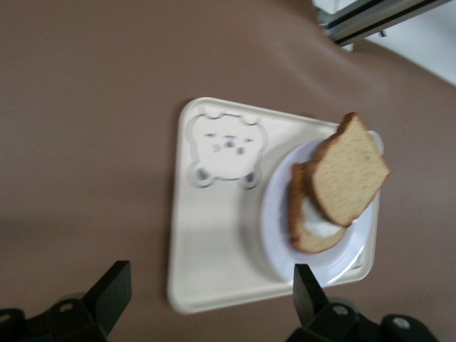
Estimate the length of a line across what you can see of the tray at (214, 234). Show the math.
Real size: about 27.5 cm
Opposite edges: (219, 307), (261, 108)
Size in the image = sqrt((261 - 219)^2 + (307 - 108)^2) = 203 px
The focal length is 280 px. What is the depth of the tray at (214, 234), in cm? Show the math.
Distance = focal length * real size / size in the image = 280 * 27.5 / 203 = 37.9 cm
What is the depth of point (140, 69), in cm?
31.1
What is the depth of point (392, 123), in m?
0.536
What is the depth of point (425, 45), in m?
0.576
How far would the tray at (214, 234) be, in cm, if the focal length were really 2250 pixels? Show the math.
Distance = focal length * real size / size in the image = 2250 * 27.5 / 203 = 304.8 cm
